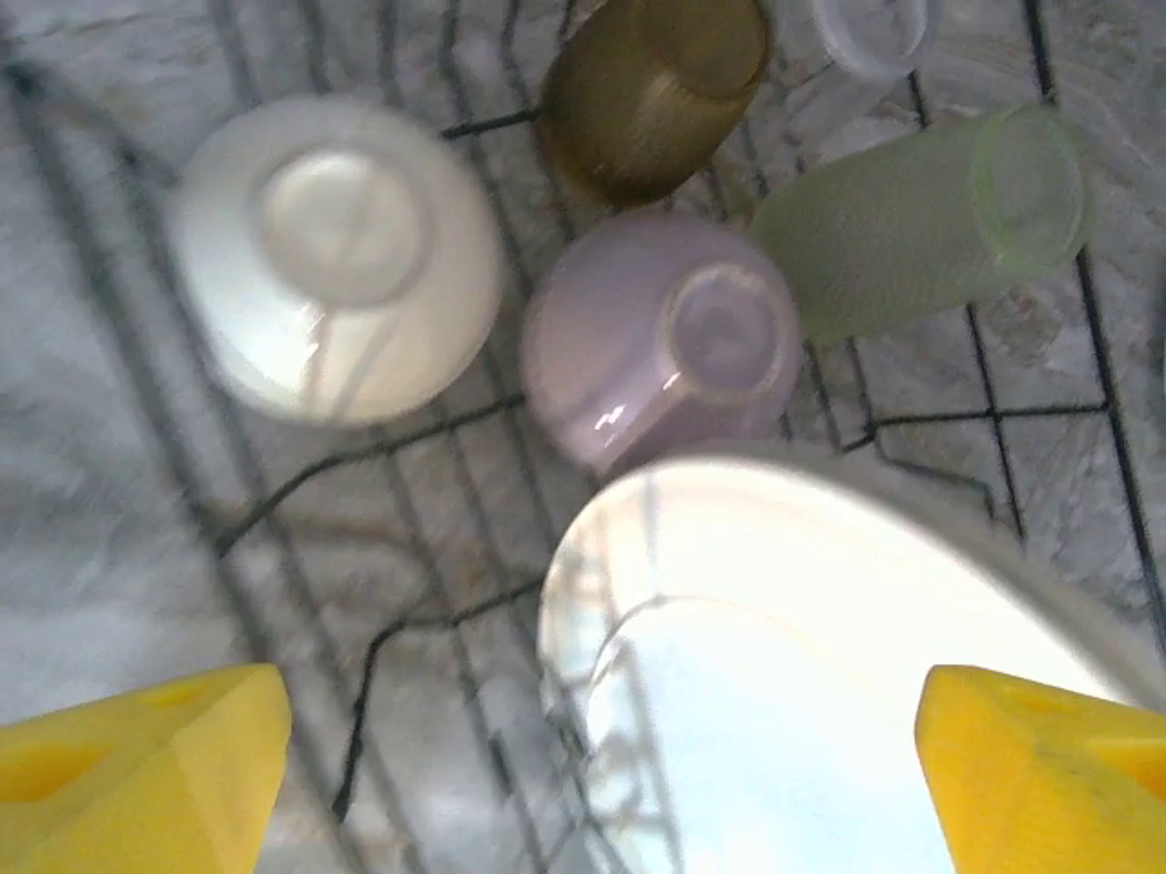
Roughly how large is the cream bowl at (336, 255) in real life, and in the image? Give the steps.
Real size ≈ 10.8 cm
Opposite edges: (281, 100), (400, 415)
Size in the image = √((400 − 281)² + (415 − 100)²) = 337 px
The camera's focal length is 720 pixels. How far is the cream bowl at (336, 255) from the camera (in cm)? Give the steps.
Depth = focal length × real size ÷ size in the image = 720 × 10.8 ÷ 337 = 23.1 cm
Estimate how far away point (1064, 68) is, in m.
0.434
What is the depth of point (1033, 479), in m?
0.436
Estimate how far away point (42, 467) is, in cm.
25.7
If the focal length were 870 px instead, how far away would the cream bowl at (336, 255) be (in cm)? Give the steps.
Depth = focal length × real size ÷ size in the image = 870 × 10.8 ÷ 337 = 27.9 cm
